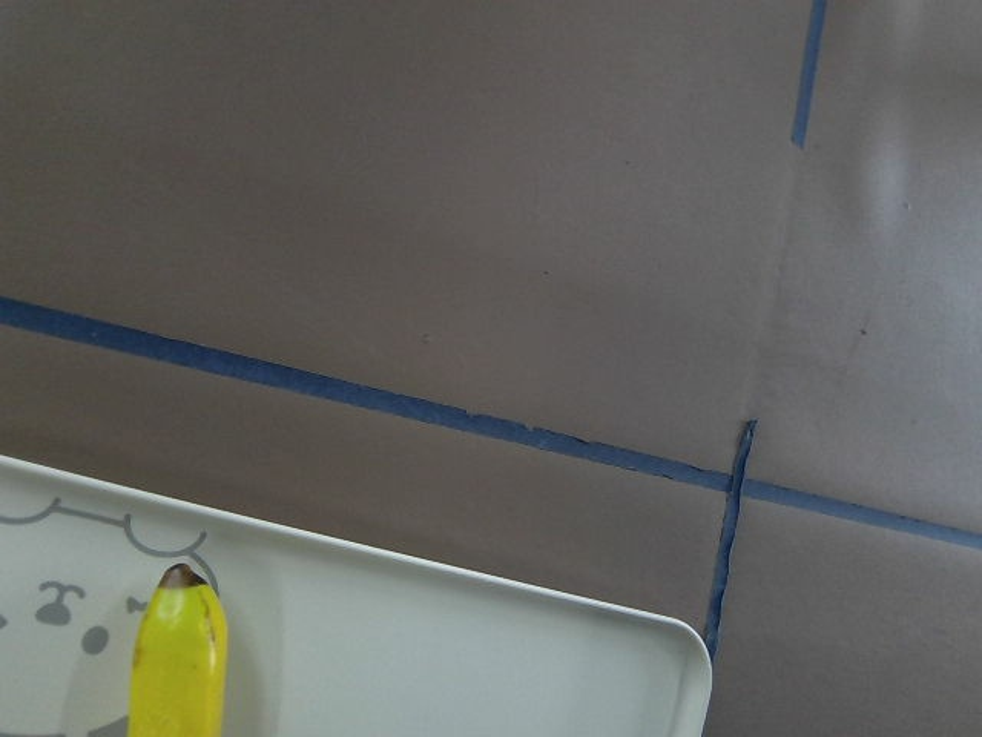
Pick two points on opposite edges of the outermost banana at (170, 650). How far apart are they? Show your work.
Physical span ≈ 3.1 cm
Opposite edges: (136, 648), (226, 655)
Apparent span = √((226 − 136)² + (655 − 648)²) = 90 px
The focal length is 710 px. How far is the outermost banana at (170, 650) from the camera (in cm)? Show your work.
Distance from the camera = focal length × physical span ÷ apparent span = 710 × 3.1 ÷ 90 = 24.5 cm
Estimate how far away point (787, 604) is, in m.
0.41
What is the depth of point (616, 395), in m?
0.37
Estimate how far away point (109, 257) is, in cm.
28.3
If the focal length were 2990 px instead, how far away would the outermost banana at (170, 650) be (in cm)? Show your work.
Distance from the camera = focal length × physical span ÷ apparent span = 2990 × 3.1 ÷ 90 = 103.0 cm
